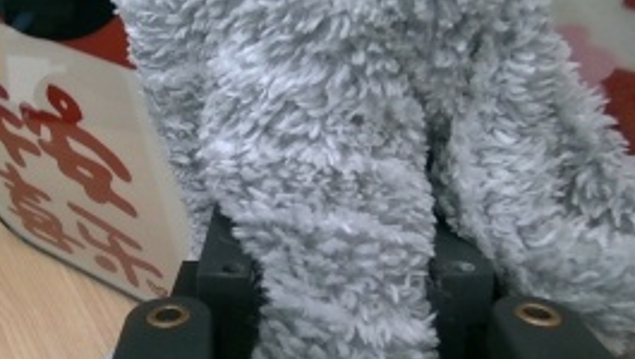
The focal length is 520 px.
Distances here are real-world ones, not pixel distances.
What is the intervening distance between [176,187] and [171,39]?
0.310 feet

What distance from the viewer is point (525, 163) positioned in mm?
83

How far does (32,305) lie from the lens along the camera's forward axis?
26.5cm

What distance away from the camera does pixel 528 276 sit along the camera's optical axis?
0.279ft

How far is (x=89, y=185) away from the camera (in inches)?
7.75

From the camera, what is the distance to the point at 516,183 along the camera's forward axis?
0.274ft

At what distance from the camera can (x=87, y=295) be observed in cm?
26.4

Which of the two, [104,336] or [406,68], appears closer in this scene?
[406,68]

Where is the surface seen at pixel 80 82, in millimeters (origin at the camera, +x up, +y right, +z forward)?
(30, -73, 156)

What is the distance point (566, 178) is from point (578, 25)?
0.023m

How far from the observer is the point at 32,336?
0.256 metres

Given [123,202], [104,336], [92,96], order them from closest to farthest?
[92,96] → [123,202] → [104,336]

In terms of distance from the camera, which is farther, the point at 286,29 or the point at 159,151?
the point at 159,151

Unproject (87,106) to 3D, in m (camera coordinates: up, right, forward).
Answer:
(0.023, -0.074, 0.162)

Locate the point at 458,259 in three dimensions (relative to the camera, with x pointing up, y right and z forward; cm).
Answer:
(-1.2, 2.1, 8.1)

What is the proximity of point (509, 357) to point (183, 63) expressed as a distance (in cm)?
6.5

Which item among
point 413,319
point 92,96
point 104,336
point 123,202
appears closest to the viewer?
point 413,319

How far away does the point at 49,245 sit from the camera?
10.44 inches

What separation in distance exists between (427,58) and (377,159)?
0.017m

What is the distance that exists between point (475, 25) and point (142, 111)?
0.106m

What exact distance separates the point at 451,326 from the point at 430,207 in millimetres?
18

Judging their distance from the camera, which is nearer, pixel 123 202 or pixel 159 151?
pixel 159 151

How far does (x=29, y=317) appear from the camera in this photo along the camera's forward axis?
0.860 ft
